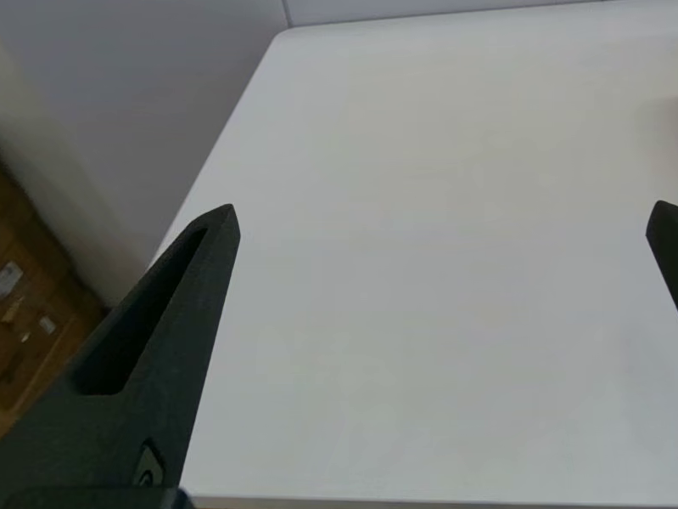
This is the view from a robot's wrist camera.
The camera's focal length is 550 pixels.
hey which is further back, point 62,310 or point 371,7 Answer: point 62,310
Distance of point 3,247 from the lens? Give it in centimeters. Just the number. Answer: 98.6
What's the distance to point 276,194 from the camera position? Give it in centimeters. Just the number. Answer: 46.9
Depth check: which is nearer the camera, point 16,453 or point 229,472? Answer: point 16,453
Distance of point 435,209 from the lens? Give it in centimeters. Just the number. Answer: 42.2
